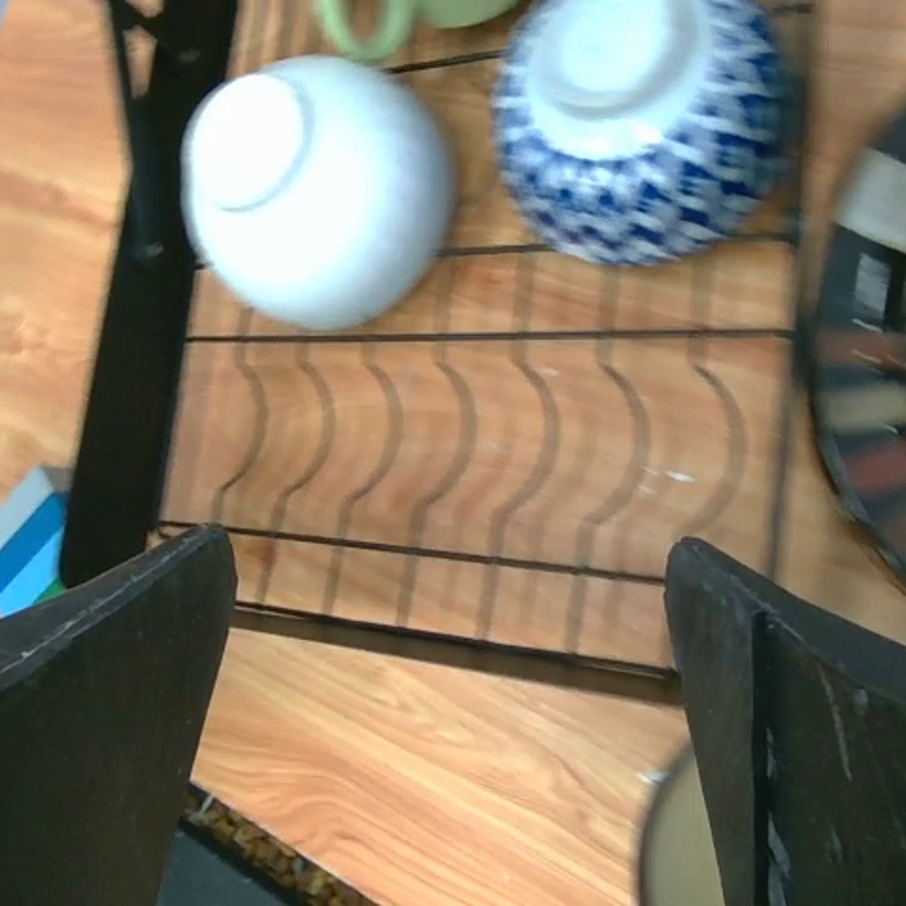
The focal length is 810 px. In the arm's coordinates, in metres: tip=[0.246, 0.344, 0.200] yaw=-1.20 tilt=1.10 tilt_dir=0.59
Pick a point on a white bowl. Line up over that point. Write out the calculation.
White bowl: at (318, 168)
Where the gripper would land: (652, 572)
Gap right in the image ≈ -0.102 m
Gap up in the image ≈ 0.149 m
Image right, in the arm's axes = (cos(yaw), sin(yaw)) = (cos(-1.20), sin(-1.20)) = (0.362, -0.932)
Image up, in the arm's axes = (-sin(yaw), cos(yaw)) = (0.932, 0.362)
Move = gap right × image right + gap up × image up = -0.102 × (0.362, -0.932) + 0.149 × (0.932, 0.362) = (0.102, 0.149) m
New position = tip + move = (0.246, 0.344) + (0.102, 0.149) = (0.348, 0.493) m
Length of the move = √(0.102² + 0.149²) = 0.181 m
Lined up already (within 0.02 m)? 0.181 ≥ 0.02, so no
